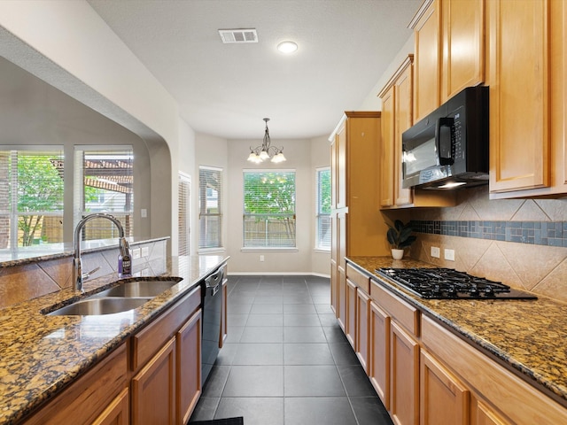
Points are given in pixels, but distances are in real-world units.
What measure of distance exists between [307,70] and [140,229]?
3.15 m

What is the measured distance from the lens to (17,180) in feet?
14.3

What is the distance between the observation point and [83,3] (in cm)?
221

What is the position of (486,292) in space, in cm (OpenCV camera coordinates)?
(98, 39, 141)

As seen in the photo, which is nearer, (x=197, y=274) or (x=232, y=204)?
(x=197, y=274)

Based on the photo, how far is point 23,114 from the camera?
4297mm

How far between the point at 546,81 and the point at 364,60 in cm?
235

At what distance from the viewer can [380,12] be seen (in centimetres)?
233

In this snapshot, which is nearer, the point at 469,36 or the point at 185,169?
the point at 469,36

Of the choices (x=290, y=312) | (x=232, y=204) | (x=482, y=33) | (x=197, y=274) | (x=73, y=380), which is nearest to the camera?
(x=73, y=380)

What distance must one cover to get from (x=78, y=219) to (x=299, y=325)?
3.52 m

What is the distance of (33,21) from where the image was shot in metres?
1.77

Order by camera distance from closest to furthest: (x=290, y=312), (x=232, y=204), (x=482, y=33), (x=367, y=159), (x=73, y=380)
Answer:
1. (x=73, y=380)
2. (x=482, y=33)
3. (x=367, y=159)
4. (x=290, y=312)
5. (x=232, y=204)

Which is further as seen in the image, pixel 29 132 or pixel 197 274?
pixel 29 132

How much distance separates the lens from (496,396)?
872 millimetres

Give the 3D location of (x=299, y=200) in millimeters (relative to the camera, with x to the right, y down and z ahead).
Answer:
(326, -251, 6156)

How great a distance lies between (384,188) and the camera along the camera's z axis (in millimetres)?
2658

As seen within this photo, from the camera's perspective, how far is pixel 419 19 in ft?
6.31

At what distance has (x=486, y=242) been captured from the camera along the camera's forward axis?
70.7 inches

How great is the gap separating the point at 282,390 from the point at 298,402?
0.18 m

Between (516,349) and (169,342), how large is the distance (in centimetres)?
139

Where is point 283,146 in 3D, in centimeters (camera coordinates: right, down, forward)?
(-1, -139, 616)

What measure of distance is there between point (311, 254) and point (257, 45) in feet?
14.1
